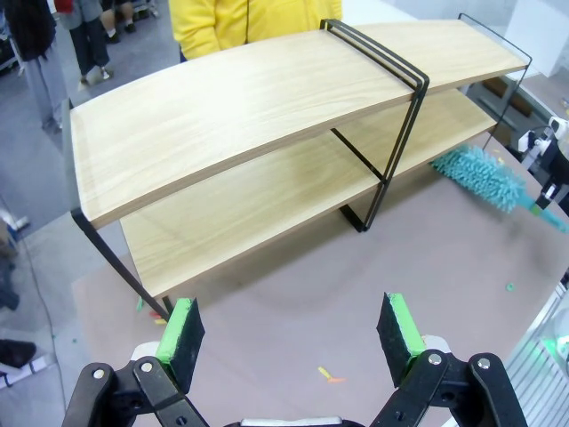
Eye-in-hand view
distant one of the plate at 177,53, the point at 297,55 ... not in frame
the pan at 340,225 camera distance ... pan not found
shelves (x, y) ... 266,97
